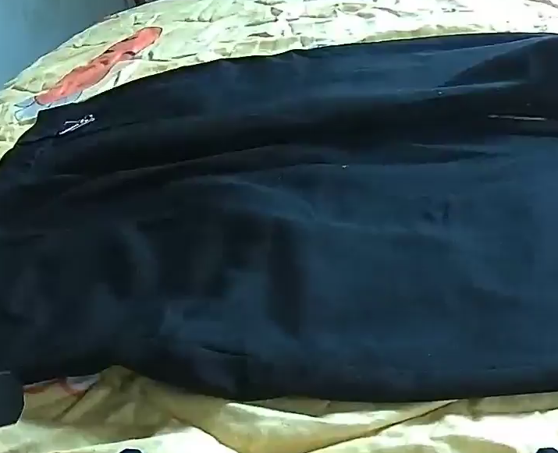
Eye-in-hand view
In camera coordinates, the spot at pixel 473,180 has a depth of 0.29 m.
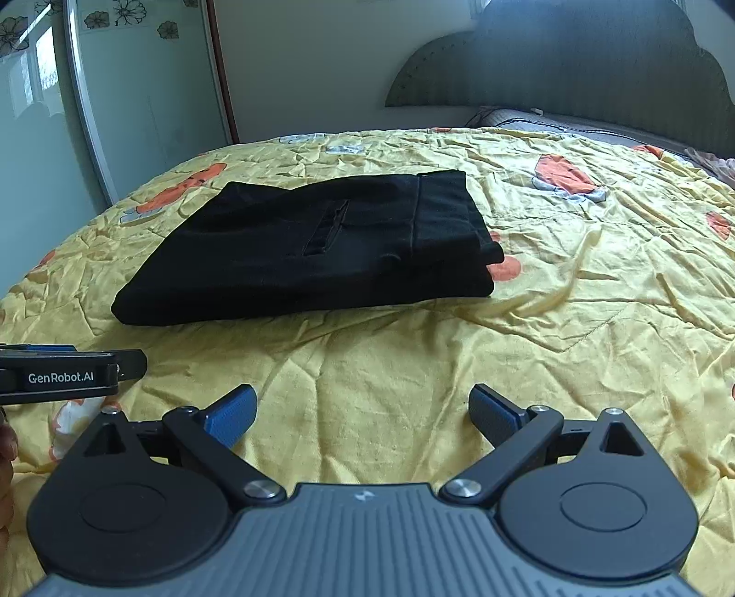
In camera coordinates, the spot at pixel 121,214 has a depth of 0.43 m.
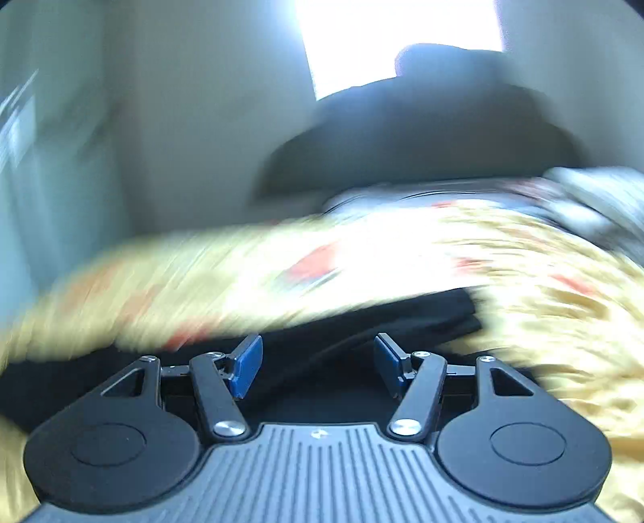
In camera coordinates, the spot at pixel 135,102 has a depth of 1.35 m.
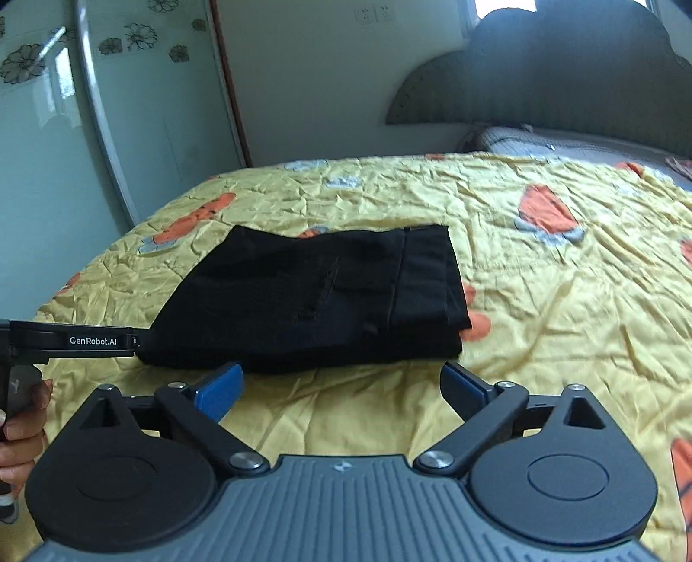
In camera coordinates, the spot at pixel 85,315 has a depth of 0.34 m.
